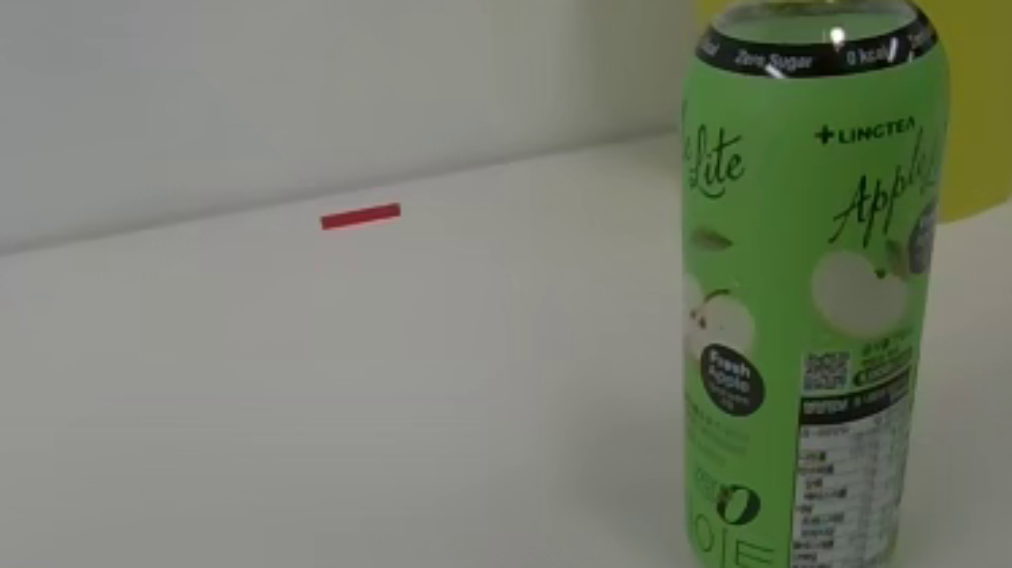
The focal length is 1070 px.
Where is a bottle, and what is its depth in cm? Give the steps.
Location: (810, 133)
Endpoints: (683, 216), (934, 216)
Size in pixels = 934 − 683 = 251 px
True size ≈ 6.0 cm
Depth = focal length × true size / size in pixels = 1070 × 6.0 / 251 = 25.6 cm
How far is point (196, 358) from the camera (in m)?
0.502
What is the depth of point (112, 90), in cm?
59.9
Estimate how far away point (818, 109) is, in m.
0.237
